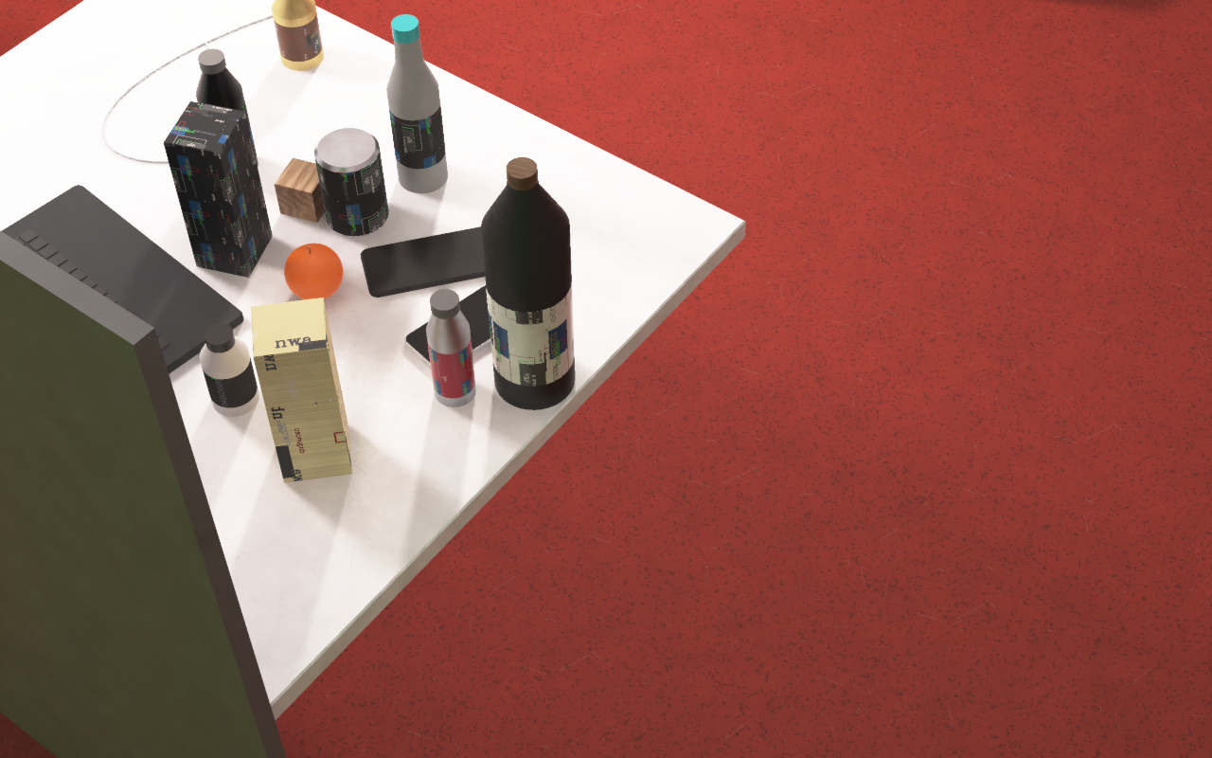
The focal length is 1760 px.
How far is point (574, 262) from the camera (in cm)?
202.2
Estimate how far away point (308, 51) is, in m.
2.227
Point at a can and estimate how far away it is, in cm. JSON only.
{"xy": [351, 181], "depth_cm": 198.1}
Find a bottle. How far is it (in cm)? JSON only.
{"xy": [529, 291], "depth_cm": 174.0}
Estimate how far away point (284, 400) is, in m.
1.723
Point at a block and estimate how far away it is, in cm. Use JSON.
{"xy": [300, 191], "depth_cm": 203.5}
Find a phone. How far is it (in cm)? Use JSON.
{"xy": [423, 262], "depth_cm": 201.3}
